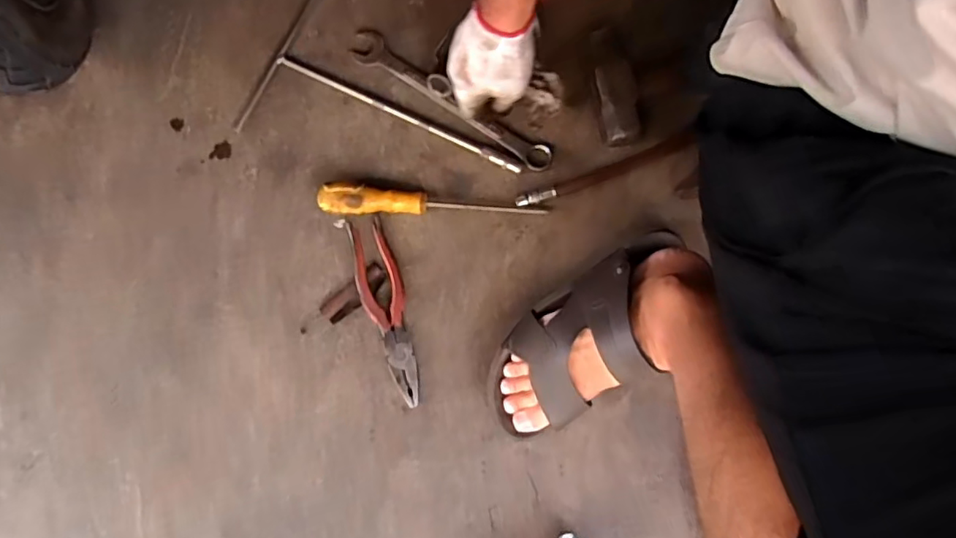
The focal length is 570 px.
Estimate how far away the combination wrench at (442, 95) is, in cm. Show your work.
Edges: (355, 38), (551, 162)
Real size across the view ~ 26.3 cm
Size in pixels = sqrt((551 - 355)**2 + (162 - 38)**2) = 232 px
Distance = focal length * real size / size in pixels = 570 * 26.3 / 232 = 64.6 cm
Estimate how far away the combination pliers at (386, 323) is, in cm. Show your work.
Edges: (370, 218), (419, 399)
Real size across the view ~ 19.5 cm
Size in pixels = sqrt((419 - 370)**2 + (399 - 218)**2) = 188 px
Distance = focal length * real size / size in pixels = 570 * 19.5 / 188 = 59.1 cm
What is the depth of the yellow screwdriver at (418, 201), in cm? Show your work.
Edges: (317, 206), (549, 208)
Real size across the view ~ 24.9 cm
Size in pixels = sqrt((549 - 317)**2 + (208 - 206)**2) = 232 px
Distance = focal length * real size / size in pixels = 570 * 24.9 / 232 = 61.2 cm
